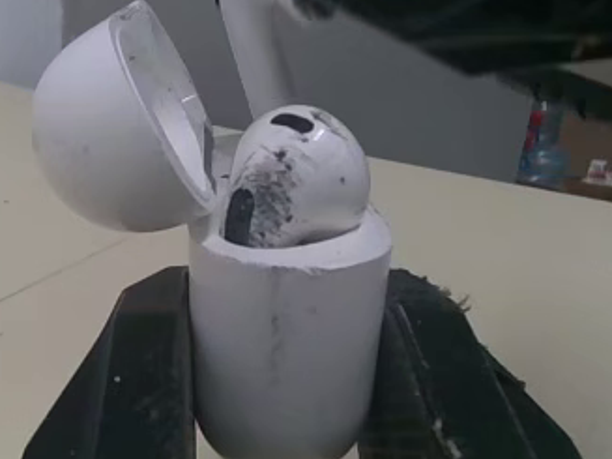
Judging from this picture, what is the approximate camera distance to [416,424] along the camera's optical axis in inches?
2.66

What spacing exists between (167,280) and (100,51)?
2.7 cm

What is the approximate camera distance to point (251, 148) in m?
0.07

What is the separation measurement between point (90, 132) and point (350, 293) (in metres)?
0.03

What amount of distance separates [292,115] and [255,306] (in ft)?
0.07

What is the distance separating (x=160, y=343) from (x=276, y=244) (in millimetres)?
15

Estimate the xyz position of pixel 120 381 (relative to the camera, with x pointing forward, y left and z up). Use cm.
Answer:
(6.6, 1.7, -1.4)

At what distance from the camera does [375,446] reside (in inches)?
3.09

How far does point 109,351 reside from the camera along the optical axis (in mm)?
70

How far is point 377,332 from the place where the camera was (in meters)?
0.08

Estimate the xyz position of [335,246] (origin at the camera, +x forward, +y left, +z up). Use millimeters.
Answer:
(72, -3, -2)

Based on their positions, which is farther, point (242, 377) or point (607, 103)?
point (607, 103)

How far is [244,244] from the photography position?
7.1cm

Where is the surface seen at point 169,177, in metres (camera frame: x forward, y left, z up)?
(0.071, 0.014, 0.005)

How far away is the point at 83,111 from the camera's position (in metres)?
0.07

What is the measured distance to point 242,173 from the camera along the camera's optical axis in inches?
2.87

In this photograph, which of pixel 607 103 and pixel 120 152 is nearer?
pixel 120 152

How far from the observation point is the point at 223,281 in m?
0.07

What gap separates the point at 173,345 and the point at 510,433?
0.03 metres
